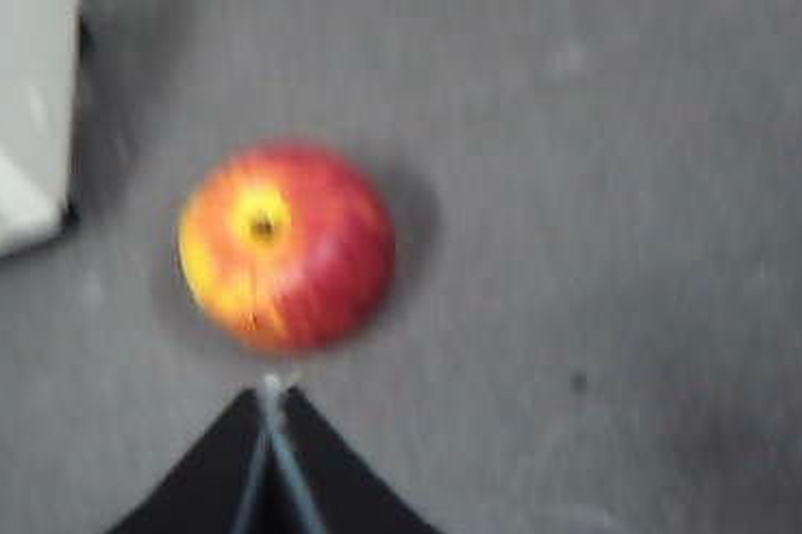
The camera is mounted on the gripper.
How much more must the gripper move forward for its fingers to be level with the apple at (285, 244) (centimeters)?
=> around 18.7 centimetres
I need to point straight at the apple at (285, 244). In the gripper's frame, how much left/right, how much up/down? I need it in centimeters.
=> right by 0.5 centimetres, down by 5.2 centimetres
